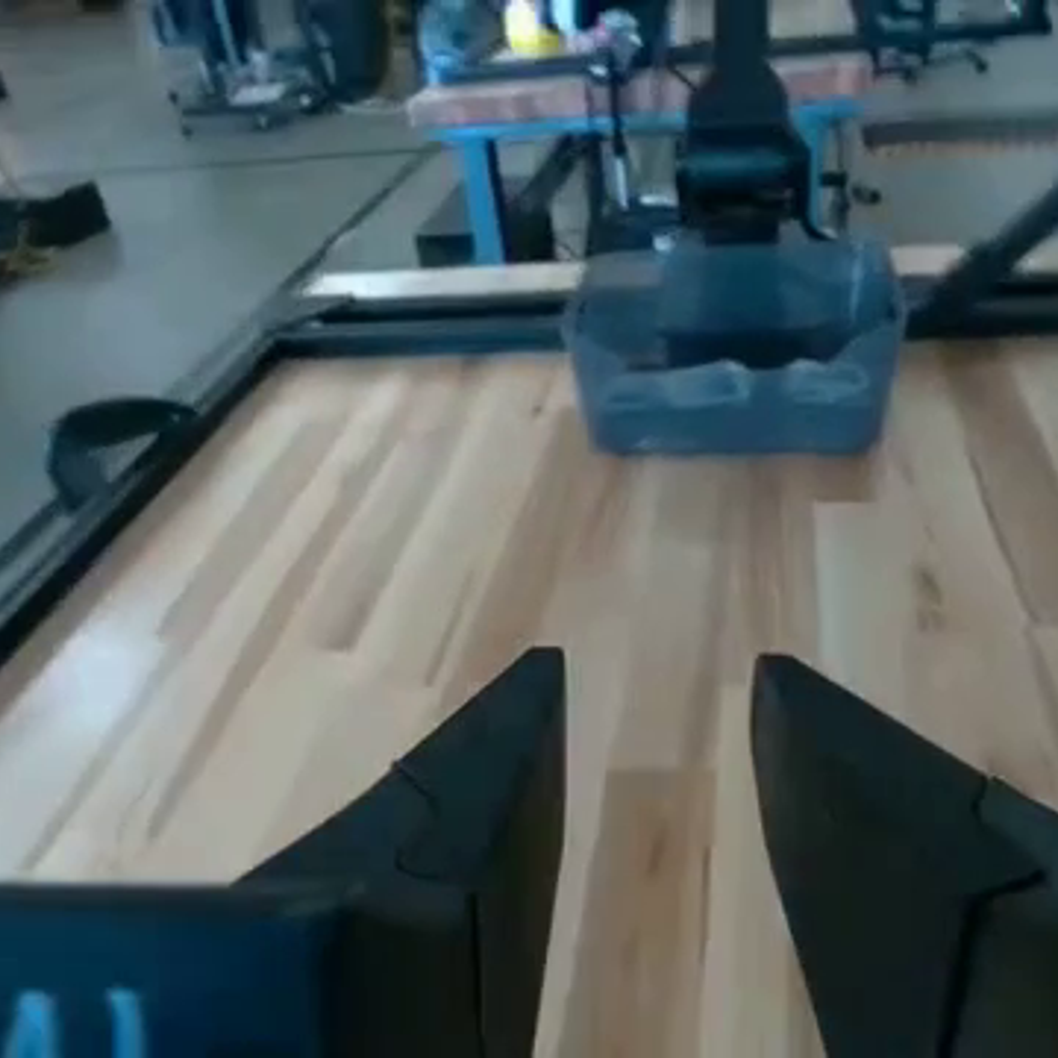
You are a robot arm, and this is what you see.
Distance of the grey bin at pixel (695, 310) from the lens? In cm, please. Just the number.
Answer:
68.3
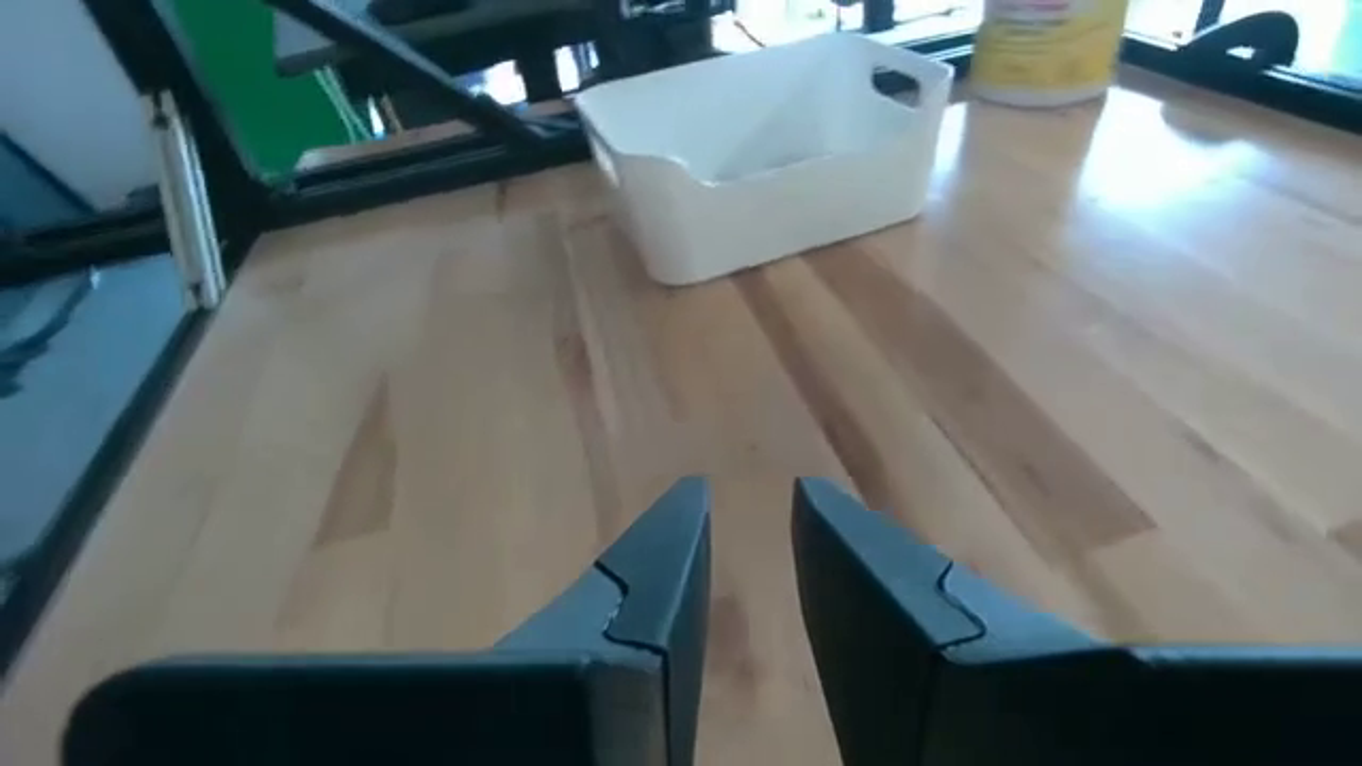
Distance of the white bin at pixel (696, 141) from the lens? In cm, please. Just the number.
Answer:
48.4
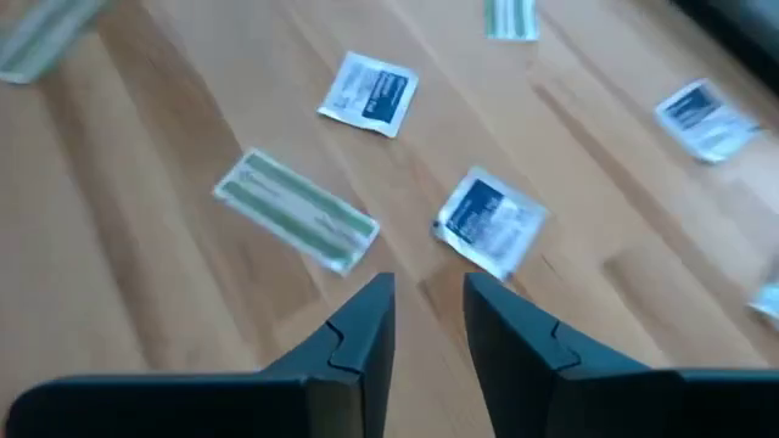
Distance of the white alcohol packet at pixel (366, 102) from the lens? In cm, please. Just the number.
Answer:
24.6
